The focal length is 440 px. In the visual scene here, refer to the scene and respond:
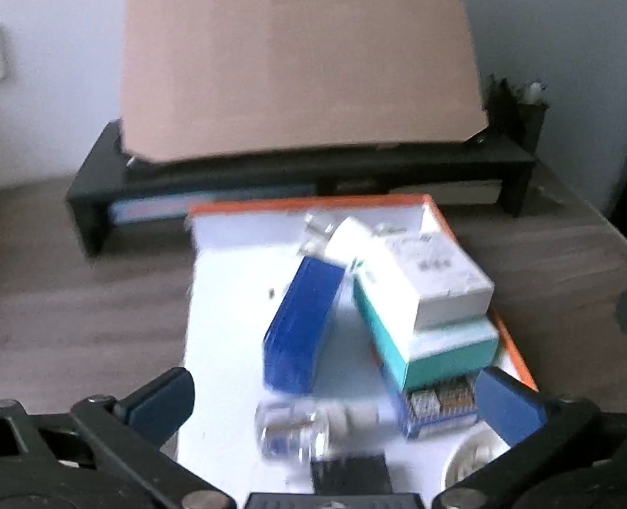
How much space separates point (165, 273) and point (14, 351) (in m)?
0.165

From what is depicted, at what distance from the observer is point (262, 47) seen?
41.2cm

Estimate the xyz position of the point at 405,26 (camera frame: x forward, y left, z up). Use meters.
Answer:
(0.431, -0.099, 0.254)

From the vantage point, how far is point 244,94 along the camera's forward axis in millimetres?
413

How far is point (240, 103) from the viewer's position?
0.413 m

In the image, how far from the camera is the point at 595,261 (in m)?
0.416

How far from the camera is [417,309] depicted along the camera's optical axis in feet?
0.848

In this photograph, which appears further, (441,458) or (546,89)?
(546,89)

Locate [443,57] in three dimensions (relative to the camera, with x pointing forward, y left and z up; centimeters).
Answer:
(44.0, -14.2, 22.2)

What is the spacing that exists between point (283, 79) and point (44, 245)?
32.2 cm

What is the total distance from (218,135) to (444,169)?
0.739ft

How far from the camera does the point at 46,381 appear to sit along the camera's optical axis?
0.967 feet

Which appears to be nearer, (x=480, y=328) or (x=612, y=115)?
(x=480, y=328)

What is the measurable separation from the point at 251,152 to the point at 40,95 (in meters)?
0.355

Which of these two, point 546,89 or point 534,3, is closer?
point 534,3

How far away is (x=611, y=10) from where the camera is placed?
20.81 inches

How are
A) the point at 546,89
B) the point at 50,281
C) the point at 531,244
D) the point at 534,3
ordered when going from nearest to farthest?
the point at 50,281
the point at 531,244
the point at 534,3
the point at 546,89

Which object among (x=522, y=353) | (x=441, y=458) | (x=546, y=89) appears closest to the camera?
(x=441, y=458)

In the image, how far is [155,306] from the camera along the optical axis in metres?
0.364

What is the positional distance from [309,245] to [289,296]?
0.110 m

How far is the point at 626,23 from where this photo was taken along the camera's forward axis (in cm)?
54.3

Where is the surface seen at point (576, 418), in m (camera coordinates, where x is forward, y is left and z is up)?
(0.080, -0.058, -0.036)

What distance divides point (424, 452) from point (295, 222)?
0.781ft
